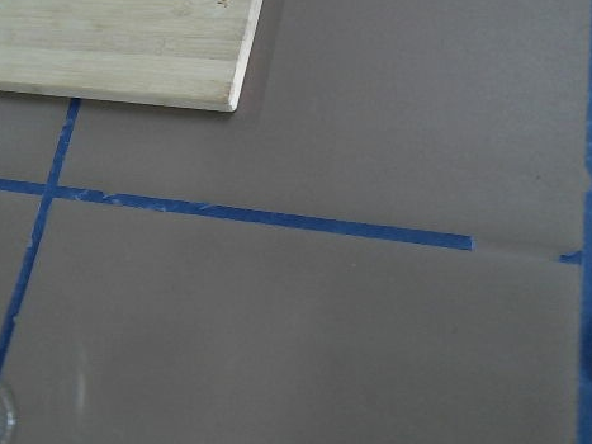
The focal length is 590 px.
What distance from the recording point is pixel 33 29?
1.611 feet

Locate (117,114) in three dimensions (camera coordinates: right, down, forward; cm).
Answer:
(-14.7, -8.8, 47.3)

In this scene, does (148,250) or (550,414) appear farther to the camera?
(148,250)

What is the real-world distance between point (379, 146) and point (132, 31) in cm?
22.6

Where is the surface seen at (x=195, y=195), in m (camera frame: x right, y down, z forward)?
(-0.076, -0.020, 0.440)

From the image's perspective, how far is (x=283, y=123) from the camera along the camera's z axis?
44.8cm

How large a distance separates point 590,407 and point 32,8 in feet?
1.714

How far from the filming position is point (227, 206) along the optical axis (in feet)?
1.424

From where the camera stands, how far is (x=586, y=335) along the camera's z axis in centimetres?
37.4

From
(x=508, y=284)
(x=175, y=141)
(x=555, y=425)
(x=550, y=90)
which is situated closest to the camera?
(x=555, y=425)

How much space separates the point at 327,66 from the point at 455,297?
0.199 m

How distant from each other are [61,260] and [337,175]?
0.721ft

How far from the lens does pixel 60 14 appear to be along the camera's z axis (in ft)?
1.614

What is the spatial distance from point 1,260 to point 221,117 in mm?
206

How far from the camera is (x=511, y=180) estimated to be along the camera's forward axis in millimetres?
410

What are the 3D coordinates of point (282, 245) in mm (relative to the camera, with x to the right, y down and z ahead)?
(-10, 17, 419)

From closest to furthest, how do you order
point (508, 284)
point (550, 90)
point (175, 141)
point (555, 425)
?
point (555, 425) < point (508, 284) < point (550, 90) < point (175, 141)

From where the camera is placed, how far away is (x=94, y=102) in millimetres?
479

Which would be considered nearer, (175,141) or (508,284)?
(508,284)

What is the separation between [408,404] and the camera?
0.377 meters

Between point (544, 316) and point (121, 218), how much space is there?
303mm

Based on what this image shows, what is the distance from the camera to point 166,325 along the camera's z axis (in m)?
0.413

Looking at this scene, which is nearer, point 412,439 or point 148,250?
point 412,439
